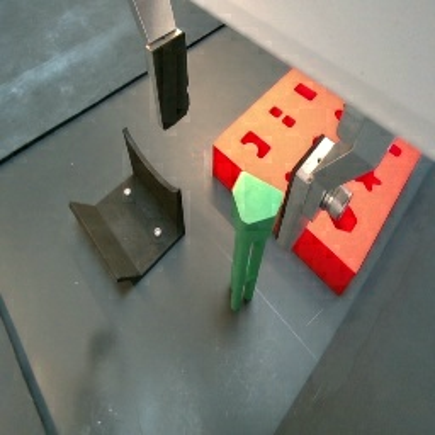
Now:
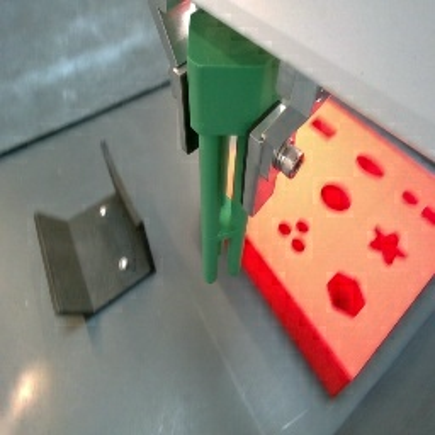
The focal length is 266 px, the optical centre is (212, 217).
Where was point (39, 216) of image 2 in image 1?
[75, 204]
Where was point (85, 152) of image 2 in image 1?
[93, 142]
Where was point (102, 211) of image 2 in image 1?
[126, 192]
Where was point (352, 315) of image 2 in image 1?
[349, 230]
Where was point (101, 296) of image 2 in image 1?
[144, 262]
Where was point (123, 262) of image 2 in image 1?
[157, 231]
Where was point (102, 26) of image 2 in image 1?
[90, 17]
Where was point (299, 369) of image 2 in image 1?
[313, 282]
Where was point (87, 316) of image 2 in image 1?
[134, 281]
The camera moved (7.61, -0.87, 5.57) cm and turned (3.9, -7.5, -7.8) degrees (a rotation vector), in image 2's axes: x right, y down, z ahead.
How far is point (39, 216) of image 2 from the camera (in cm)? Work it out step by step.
Same point in image 1: (75, 204)
Lens distortion: small
With the camera's turn undone = (75, 204) rotated by (-3.9, 7.5, 7.8) degrees = (118, 207)
Disparity in x = 118 - 39 = 79 px
Pixels from centre = 118 - 212 = -94 px
Depth = (focal length * move right - pixels from centre * move ahead) / disparity = (266 * 7.61 - (-94) * 5.57) / 79 = (2024.26 - (-523.58)) / 79 = 2547.84 / 79 = 32.3 cm
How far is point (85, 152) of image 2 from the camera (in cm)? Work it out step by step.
Same point in image 1: (93, 142)
Lens distortion: small, but non-square pixels can throw off triangulation
Depth: about 43.5 cm
